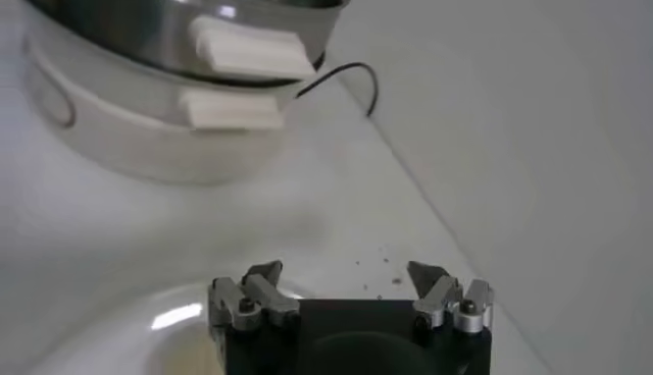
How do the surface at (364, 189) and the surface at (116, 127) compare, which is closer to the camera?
The surface at (116, 127).
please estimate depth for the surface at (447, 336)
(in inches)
5.7 inches.
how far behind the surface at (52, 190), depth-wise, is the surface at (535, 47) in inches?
3.8 inches.
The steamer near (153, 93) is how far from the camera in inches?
10.4 inches.
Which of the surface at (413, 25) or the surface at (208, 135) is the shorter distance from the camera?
The surface at (208, 135).
